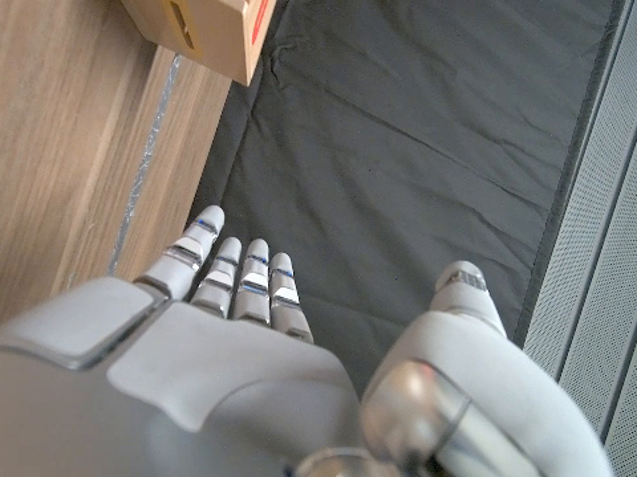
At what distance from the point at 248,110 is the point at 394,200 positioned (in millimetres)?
355

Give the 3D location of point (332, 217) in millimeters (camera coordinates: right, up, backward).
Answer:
(26, 39, -630)

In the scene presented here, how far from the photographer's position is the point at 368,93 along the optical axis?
25.85 inches

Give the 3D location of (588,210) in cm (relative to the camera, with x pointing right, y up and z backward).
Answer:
(120.5, 11.4, -146.9)

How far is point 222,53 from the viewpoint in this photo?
206 mm

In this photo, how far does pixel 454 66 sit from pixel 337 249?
1.561 feet

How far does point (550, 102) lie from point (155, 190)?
0.92m

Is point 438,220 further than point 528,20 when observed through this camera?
No

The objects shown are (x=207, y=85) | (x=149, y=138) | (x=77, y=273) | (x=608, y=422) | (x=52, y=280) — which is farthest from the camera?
(x=608, y=422)

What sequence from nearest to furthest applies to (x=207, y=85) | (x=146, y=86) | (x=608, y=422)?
(x=146, y=86)
(x=207, y=85)
(x=608, y=422)

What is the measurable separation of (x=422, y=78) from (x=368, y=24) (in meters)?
0.16

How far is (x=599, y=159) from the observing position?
149.4cm

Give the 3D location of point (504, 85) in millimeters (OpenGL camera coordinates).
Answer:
(435, 333, -760)

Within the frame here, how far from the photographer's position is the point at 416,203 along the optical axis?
686 mm

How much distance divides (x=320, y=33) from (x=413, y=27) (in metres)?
0.22

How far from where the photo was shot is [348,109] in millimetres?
643

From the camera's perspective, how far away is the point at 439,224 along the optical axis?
0.70m

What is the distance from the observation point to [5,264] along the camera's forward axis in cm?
15.4

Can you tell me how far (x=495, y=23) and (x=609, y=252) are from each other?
1.11 metres

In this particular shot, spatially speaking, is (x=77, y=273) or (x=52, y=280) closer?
(x=52, y=280)

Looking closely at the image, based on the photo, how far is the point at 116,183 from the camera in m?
0.25

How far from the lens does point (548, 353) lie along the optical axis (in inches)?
54.58

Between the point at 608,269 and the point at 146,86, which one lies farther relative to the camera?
the point at 608,269
